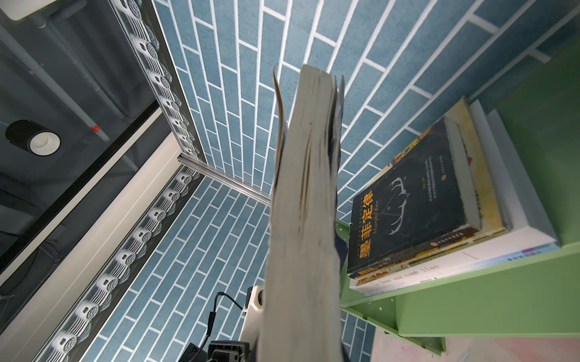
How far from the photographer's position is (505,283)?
1.018 feet

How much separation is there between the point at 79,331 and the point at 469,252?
93.4 centimetres

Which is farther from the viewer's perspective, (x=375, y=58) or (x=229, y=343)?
(x=375, y=58)

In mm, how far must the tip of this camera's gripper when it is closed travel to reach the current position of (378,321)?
474

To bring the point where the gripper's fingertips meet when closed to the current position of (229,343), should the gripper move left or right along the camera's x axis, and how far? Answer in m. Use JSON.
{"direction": "left", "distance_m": 0.024}

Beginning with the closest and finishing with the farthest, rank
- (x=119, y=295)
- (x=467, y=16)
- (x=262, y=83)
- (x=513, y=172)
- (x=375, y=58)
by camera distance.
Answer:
(x=513, y=172)
(x=467, y=16)
(x=375, y=58)
(x=262, y=83)
(x=119, y=295)

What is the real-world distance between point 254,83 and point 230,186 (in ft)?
1.66

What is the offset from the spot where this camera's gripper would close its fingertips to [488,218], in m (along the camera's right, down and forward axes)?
(0.167, -0.026, 0.079)

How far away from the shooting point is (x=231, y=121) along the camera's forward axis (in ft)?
1.78

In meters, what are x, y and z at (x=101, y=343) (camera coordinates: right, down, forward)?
(-0.555, 0.419, 0.587)

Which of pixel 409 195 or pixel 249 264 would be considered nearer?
pixel 409 195

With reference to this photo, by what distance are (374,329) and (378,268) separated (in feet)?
0.79

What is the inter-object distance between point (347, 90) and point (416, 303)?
0.44 meters

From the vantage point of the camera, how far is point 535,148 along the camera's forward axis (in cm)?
20.2

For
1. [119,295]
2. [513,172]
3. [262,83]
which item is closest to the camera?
[513,172]

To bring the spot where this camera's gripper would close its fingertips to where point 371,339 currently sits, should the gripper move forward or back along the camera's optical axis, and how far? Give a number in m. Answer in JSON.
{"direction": "back", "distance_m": 0.026}

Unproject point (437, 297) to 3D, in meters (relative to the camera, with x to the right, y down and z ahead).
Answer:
(0.289, 0.204, 0.406)

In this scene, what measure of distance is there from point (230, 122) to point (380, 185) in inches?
16.06

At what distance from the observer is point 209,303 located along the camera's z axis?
686 millimetres

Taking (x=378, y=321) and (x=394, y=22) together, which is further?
(x=378, y=321)

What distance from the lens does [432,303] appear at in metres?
0.41

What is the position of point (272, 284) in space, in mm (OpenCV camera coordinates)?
(-7, 32, 72)

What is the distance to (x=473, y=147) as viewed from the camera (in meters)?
0.22

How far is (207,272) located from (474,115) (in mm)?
791

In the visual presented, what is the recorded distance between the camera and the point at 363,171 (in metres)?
0.52

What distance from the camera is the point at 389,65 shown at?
300 mm

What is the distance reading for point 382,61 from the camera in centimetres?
29.9
